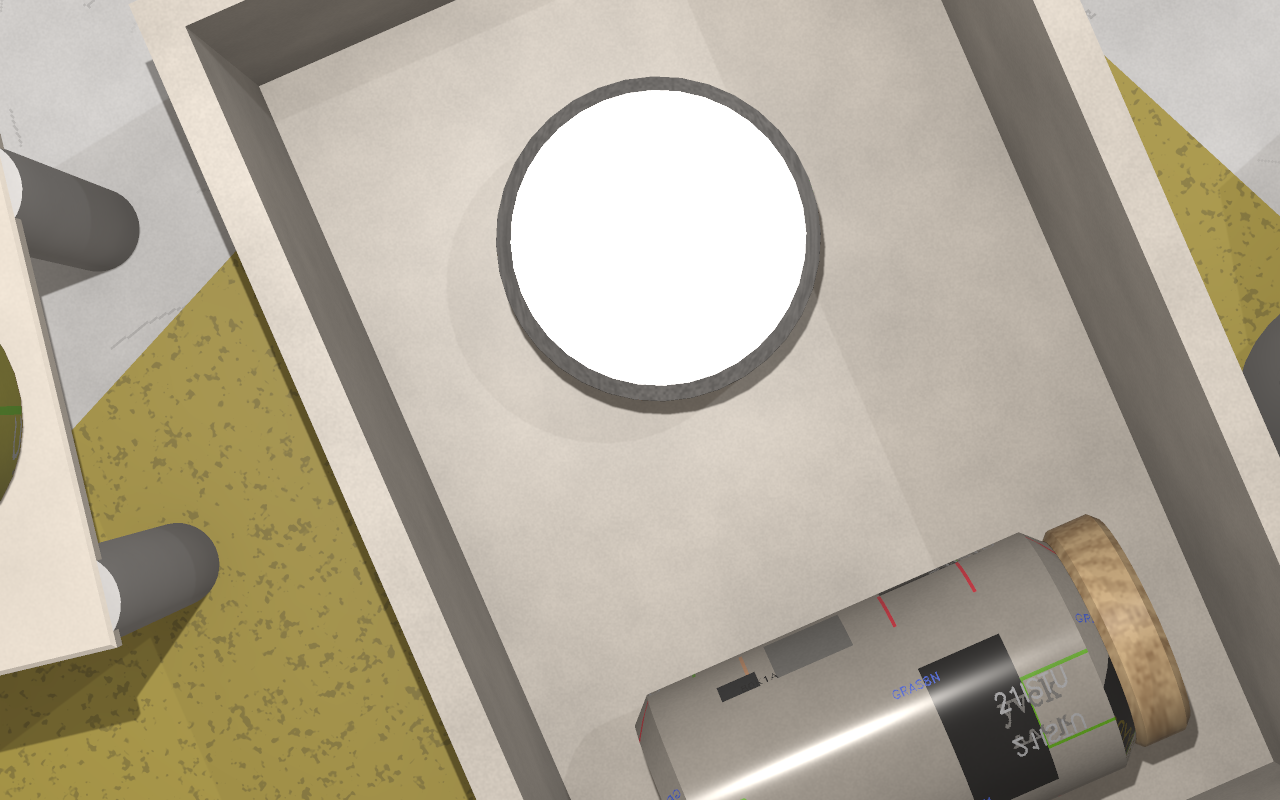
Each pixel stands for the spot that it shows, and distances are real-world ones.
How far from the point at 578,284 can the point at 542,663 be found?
4.27 inches

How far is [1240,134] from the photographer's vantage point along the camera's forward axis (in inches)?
28.56

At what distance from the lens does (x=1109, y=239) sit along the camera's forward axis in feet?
2.083

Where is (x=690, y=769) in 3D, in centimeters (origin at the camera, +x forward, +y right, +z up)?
(65.8, 1.3, -9.2)

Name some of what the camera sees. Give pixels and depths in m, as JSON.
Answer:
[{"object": "jar", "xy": [936, 687], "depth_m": 0.656}]

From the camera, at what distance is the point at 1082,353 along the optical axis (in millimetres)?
720

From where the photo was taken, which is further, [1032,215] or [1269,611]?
[1032,215]

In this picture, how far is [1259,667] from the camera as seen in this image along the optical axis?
68.2cm

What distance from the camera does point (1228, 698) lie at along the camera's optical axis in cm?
72.1

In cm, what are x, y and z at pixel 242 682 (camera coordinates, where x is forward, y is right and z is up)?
(72.4, -10.9, -7.8)

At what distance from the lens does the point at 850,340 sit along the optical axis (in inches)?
28.36

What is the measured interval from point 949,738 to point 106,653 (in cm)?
23.4

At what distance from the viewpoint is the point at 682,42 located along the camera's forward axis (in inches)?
28.36

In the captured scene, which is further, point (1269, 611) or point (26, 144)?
point (26, 144)

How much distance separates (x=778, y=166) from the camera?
68.5cm

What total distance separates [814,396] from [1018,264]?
6.6cm

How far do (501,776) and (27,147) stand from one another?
9.47 inches
